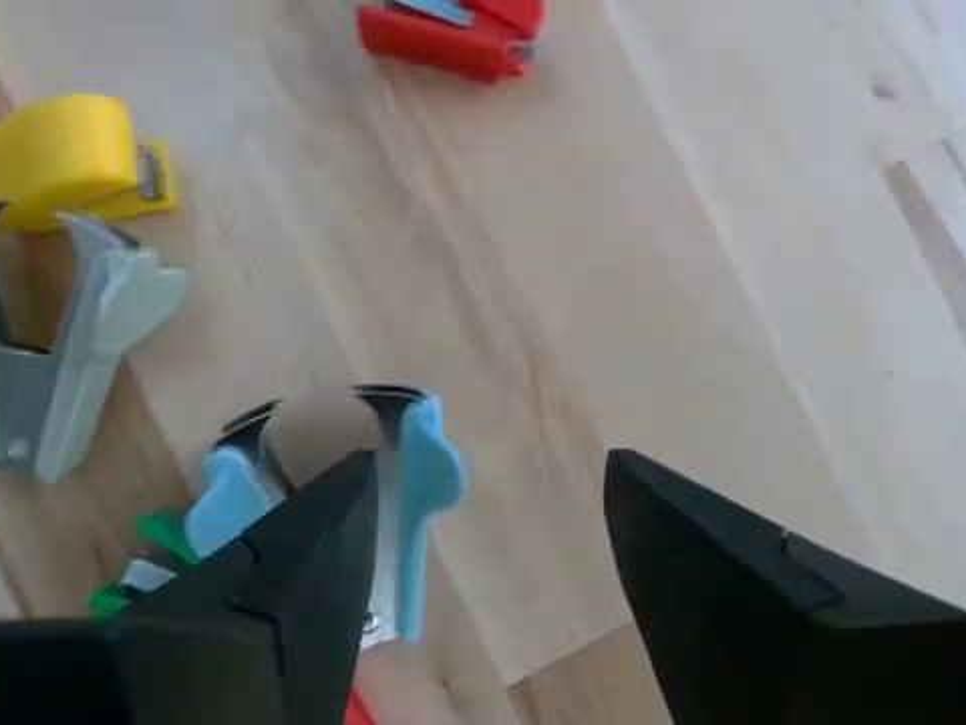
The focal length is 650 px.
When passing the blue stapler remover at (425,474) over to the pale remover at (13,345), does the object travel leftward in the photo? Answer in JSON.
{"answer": "yes"}

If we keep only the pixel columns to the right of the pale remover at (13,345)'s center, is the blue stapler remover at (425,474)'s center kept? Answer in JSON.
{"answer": "yes"}

